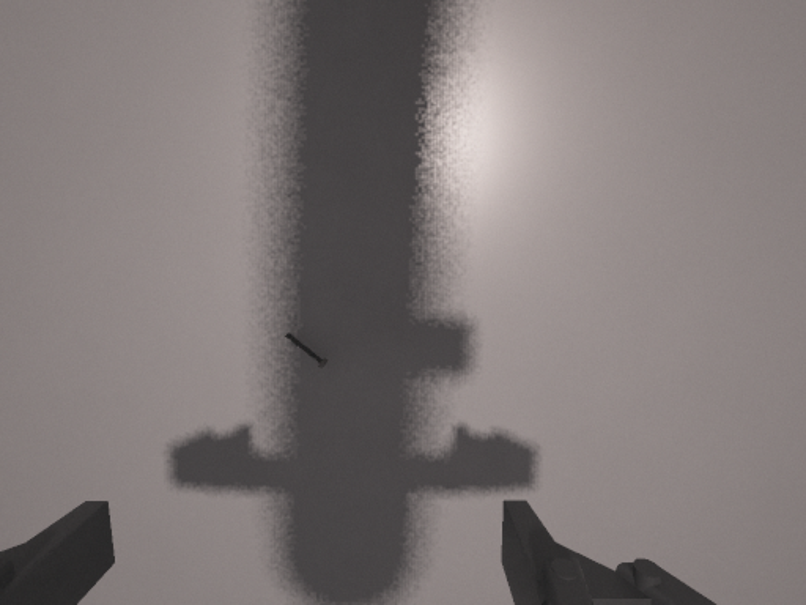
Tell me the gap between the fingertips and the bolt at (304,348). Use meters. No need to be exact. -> 0.10 meters
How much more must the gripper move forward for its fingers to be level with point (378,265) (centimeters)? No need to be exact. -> 10 centimeters
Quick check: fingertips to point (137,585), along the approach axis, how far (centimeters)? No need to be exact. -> 10 centimeters
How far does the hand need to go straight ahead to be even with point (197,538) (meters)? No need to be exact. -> 0.10 meters
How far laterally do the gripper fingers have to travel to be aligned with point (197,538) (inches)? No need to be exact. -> 3 inches left
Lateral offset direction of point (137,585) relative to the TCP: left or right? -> left
